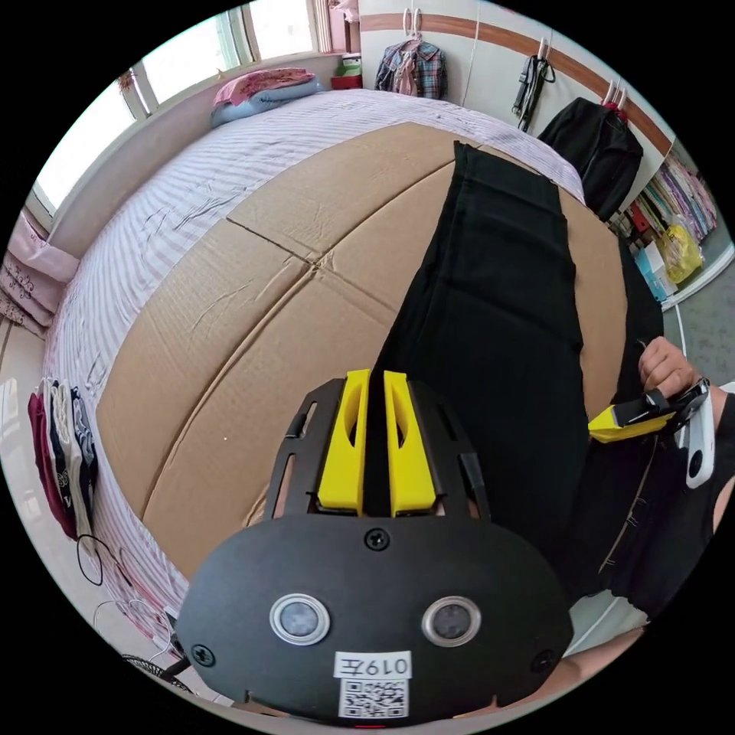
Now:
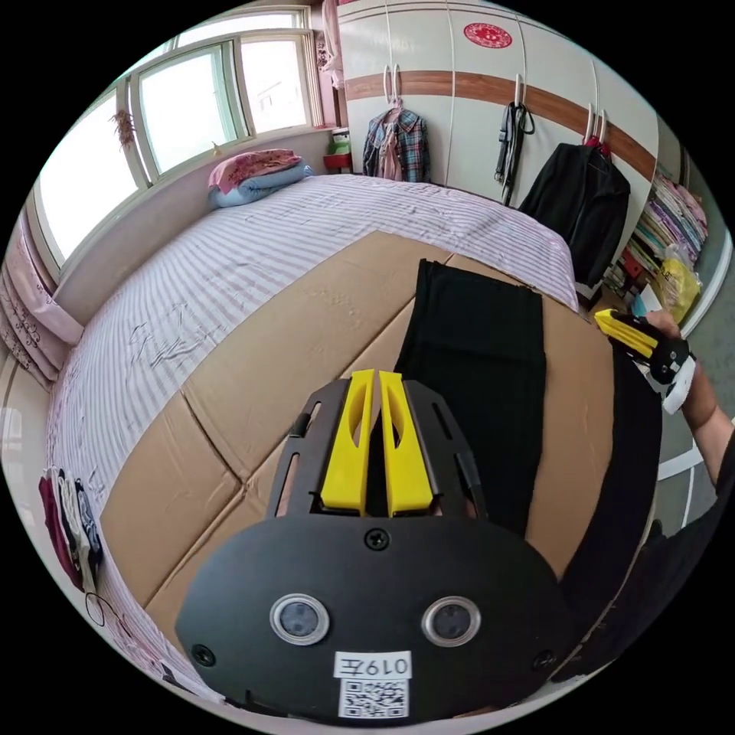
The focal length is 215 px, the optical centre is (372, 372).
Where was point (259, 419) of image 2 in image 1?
[328, 213]
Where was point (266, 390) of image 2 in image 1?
[333, 196]
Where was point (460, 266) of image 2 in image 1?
[490, 152]
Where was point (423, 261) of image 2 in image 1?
[456, 142]
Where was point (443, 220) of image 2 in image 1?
[467, 127]
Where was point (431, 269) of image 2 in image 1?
[466, 147]
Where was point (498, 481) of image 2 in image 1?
[547, 269]
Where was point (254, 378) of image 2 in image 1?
[317, 191]
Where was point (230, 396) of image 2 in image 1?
[291, 205]
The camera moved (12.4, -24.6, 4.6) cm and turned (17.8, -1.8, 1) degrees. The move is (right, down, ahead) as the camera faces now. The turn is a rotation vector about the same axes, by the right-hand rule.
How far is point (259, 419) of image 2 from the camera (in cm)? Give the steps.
In image 1: (328, 213)
Lens distortion: too large to triangulate
Depth ≈ 33.3 cm
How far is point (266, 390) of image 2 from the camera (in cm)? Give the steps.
In image 1: (333, 196)
Lens distortion: too large to triangulate
Depth ≈ 36.1 cm
